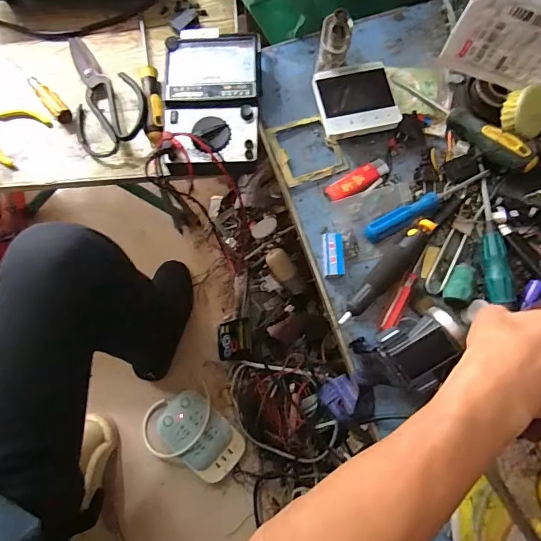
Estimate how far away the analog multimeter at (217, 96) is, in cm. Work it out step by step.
Edges: (211, 37), (211, 174)
Actual span parallel to the image plane ≈ 16.8 cm
Span in the image = 174 - 37 = 137 px
Focal length ≈ 430 px
Distance from the camera = focal length * actual span / span in the image = 430 * 16.8 / 137 = 52.7 cm
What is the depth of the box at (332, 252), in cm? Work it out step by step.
Edges: (333, 232), (334, 278)
Actual span parallel to the image plane ≈ 5.3 cm
Span in the image = sqrt((334 - 333)^2 + (278 - 232)^2) = 46 px
Distance from the camera = focal length * actual span / span in the image = 430 * 5.3 / 46 = 49.5 cm
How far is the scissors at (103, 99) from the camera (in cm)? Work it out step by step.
Edges: (82, 40), (94, 159)
Actual span parallel to the image plane ≈ 15.1 cm
Span in the image = sqrt((94 - 82)^2 + (159 - 40)^2) = 120 px
Distance from the camera = focal length * actual span / span in the image = 430 * 15.1 / 120 = 54.1 cm
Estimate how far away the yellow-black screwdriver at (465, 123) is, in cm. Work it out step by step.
Edges: (396, 86), (536, 162)
Actual span parallel to the image plane ≈ 19.3 cm
Span in the image = sqrt((536 - 396)^2 + (162 - 86)^2) = 159 px
Distance from the camera = focal length * actual span / span in the image = 430 * 19.3 / 159 = 52.2 cm
